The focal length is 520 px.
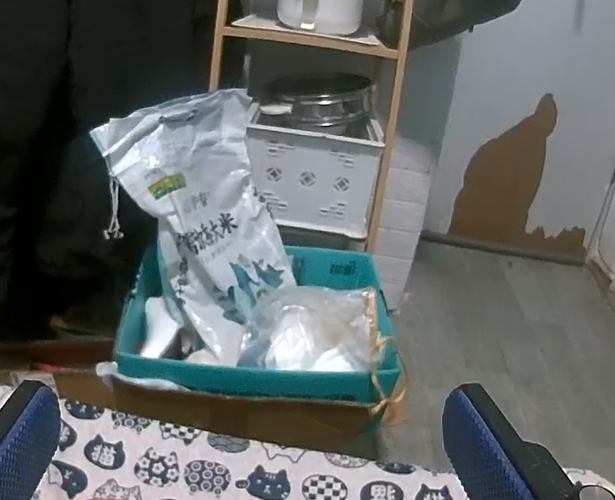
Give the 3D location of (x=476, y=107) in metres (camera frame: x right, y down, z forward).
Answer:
(0.549, -0.451, 1.569)

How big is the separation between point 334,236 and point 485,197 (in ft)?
3.382

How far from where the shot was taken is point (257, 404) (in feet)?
2.045

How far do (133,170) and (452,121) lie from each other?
125.1 centimetres

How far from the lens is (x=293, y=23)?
2.601ft

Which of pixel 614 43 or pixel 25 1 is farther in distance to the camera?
pixel 614 43

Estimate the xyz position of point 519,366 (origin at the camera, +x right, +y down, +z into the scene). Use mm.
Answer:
(556, 299, 1253)

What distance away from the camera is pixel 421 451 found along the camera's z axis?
983mm

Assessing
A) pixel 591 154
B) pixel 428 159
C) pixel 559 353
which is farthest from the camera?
pixel 591 154

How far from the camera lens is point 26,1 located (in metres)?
0.536

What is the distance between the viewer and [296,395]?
24.33 inches

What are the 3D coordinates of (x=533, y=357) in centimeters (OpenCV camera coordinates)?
(61.5, 28.7, 129.8)

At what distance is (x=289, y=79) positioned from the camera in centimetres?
96.9

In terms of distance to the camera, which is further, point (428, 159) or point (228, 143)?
point (428, 159)

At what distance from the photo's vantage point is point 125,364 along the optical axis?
0.587 m

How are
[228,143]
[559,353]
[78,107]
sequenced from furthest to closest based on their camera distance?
[559,353] > [228,143] > [78,107]

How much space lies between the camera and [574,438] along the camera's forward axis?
40.96 inches

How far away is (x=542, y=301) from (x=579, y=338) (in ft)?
0.642

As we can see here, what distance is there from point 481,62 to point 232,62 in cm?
94.5

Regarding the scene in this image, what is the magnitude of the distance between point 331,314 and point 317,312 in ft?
0.062

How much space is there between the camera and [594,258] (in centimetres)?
176.6

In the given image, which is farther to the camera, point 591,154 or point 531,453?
point 591,154

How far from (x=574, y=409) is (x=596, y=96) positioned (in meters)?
1.030
